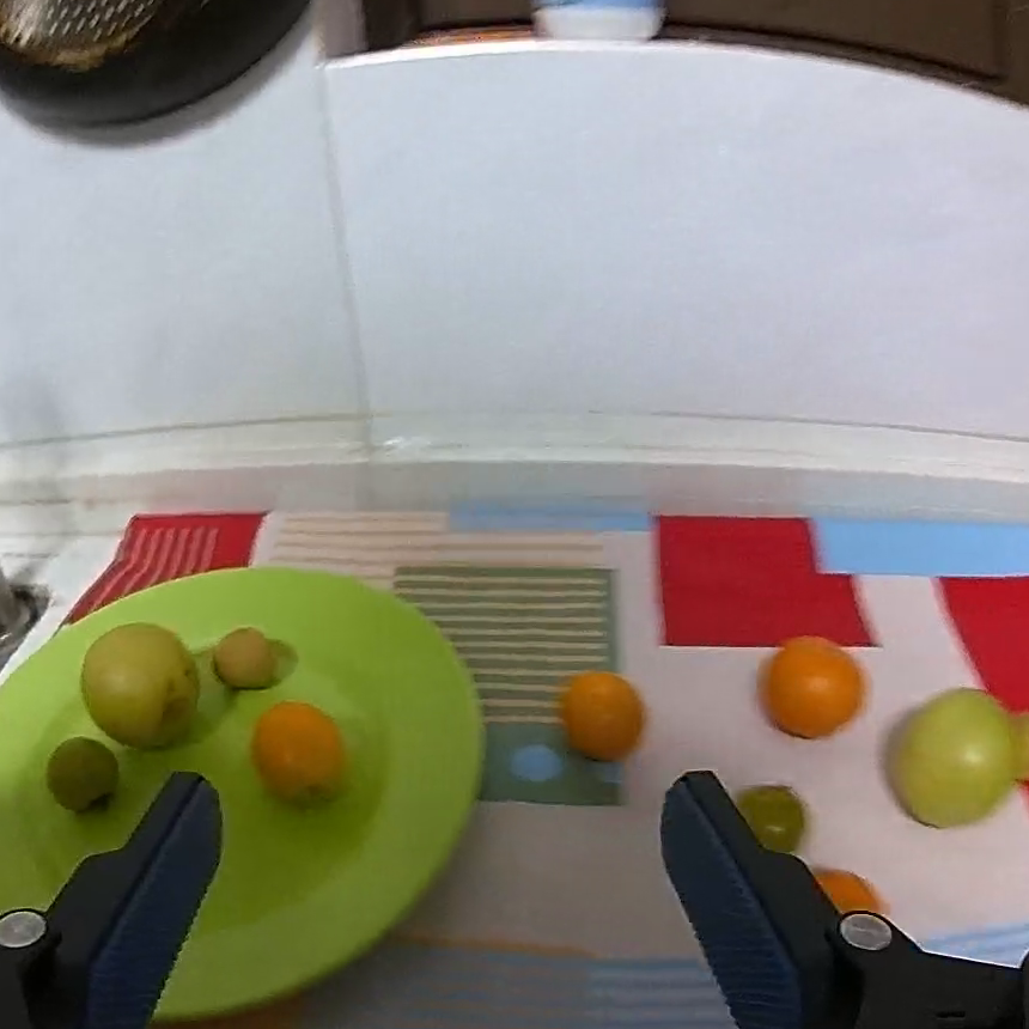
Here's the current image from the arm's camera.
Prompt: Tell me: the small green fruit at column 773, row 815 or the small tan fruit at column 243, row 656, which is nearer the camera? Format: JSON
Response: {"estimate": "small green fruit"}

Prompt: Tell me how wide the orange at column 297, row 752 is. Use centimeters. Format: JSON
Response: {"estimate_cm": 3.4}

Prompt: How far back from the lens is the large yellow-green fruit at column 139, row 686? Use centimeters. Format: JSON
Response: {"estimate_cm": 26.0}

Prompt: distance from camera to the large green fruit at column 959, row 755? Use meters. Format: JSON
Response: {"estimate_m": 0.199}

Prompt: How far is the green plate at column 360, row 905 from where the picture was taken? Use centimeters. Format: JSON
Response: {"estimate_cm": 21.0}

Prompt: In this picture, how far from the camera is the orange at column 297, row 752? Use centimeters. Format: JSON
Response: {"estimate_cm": 24.4}

